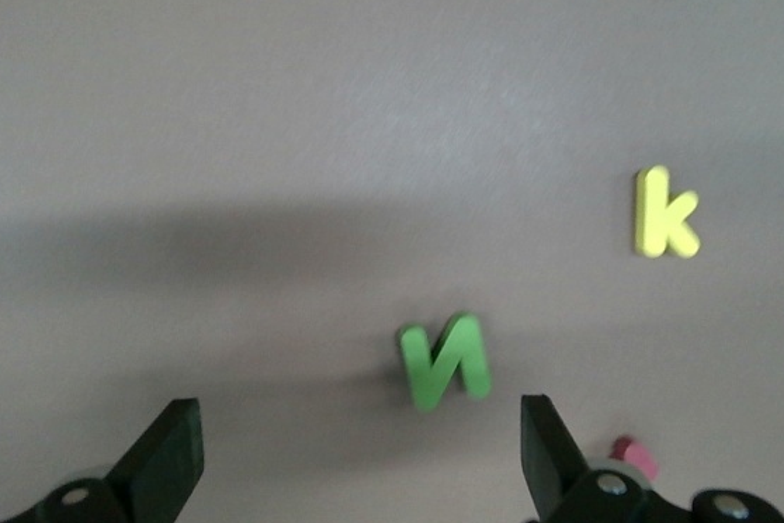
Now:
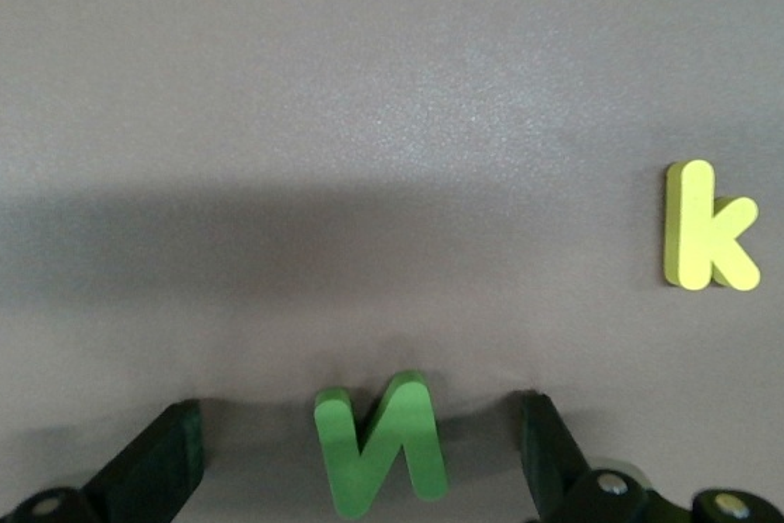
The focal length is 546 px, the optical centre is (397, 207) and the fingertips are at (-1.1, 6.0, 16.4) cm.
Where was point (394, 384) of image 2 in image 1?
[454, 319]
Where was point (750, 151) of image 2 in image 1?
[694, 161]
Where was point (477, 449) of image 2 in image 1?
[510, 364]
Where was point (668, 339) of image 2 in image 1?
[637, 292]
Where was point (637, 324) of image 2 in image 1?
[615, 281]
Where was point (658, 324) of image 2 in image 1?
[629, 281]
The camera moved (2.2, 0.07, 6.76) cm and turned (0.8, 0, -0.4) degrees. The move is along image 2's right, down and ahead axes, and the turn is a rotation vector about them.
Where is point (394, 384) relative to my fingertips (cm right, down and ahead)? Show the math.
Match in image 1: (454, 319)
Lens distortion: small
Without the rotation = (454, 319) rotated by (-0.8, 0, 0.4) degrees = (453, 327)
Parallax in x = 453 - 394 = 59 px
Pixels from centre = 453 - 397 = 56 px
Depth = (focal length * move right - pixels from centre * move ahead) / parallax = (546 * 2.2 - 56 * 6.76) / 59 = (1201.2 - 378.56) / 59 = 822.64 / 59 = 13.9 cm
Right of the camera = (x - centre x) * depth / focal length = (394 - 397) * 13.9 / 546 = -0.1 cm
Down from the camera = (y - centre y) * depth / focal length = (384 - 207) * 13.9 / 546 = 4.5 cm
Offset = (right, down, depth) - fingertips = (-0.1, 4.5, 13.9) - (-1.1, 6.0, 16.4) = (1.0, -1.5, -2.5) cm
Between the fingers? maybe
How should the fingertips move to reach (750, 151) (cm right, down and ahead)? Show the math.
Match in image 1: (694, 161)
Lens distortion: small
Without the rotation = (694, 161) rotated by (-0.8, 0, 0.4) degrees = (694, 171)
Parallax in x = 694 - 750 = -56 px
Pixels from centre = 694 - 397 = 297 px
Depth = (focal length * move right - pixels from centre * move ahead) / parallax = (546 * 2.2 - 297 * 6.76) / (-56) = (1201.2 - 2007.72) / (-56) = -806.52 / (-56) = 14.4 cm
Right of the camera = (x - centre x) * depth / focal length = (750 - 397) * 14.4 / 546 = 9.3 cm
Down from the camera = (y - centre y) * depth / focal length = (151 - 207) * 14.4 / 546 = -1.5 cm
Offset = (right, down, depth) - fingertips = (9.3, -1.5, 14.4) - (-1.1, 6.0, 16.4) = (10.4, -7.5, -2.0) cm
Between the fingers? no
